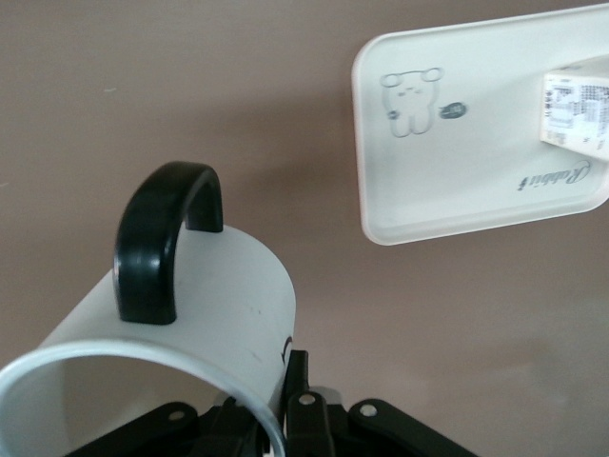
Tell me the distance from the viewpoint to the tray located at (457, 144). (in metres) -> around 0.392 m
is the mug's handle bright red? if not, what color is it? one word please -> black
From the camera, how far is the white cup located at (224, 287), in metres? -> around 0.131 m
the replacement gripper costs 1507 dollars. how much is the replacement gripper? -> 1507 dollars
If you measured straight from the tray located at (457, 144) to the white cup located at (224, 287) with a ruler, what would you get, in metres? -> around 0.342 m
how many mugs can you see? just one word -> one
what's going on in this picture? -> a black gripper is at a white mug with a black handle, and a white tray with a little animal drawing and a small white box on it sits on a brownish surface.
